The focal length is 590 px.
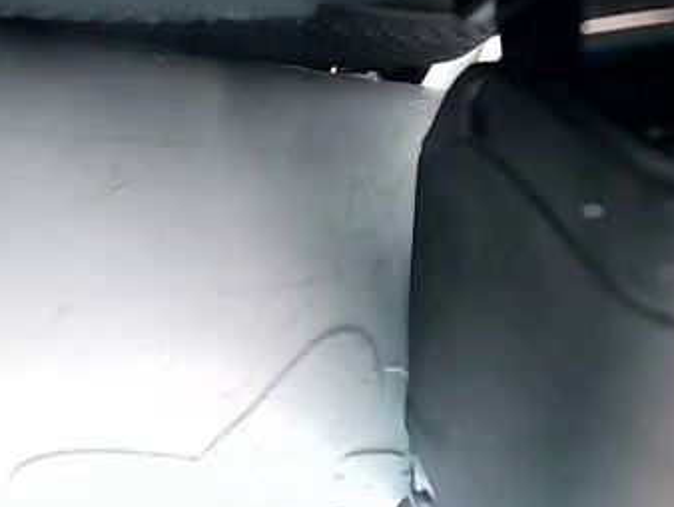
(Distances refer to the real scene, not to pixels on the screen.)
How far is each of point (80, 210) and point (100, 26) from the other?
0.023m

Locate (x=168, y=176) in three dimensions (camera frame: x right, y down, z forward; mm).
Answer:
(-22, -10, 75)

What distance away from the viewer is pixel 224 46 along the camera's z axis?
7.4 centimetres

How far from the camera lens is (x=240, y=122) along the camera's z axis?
3.09 inches

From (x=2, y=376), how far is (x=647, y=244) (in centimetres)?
6.8

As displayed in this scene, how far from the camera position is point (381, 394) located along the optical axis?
0.281 feet

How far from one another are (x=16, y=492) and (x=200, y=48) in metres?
0.060

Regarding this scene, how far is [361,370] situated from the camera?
0.084 m

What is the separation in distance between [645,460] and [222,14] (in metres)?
0.057

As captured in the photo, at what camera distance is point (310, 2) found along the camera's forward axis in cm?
5.8

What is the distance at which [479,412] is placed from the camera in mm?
70

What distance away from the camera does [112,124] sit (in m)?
0.072

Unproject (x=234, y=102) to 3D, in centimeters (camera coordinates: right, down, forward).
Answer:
(-1.4, -2.0, 7.8)

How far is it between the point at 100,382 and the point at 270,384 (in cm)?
2.2

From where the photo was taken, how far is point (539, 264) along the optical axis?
5.8 cm

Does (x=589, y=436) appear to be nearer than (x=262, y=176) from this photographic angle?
Yes

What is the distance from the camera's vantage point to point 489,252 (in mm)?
66

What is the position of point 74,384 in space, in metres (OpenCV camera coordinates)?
(-0.032, 0.016, 0.070)
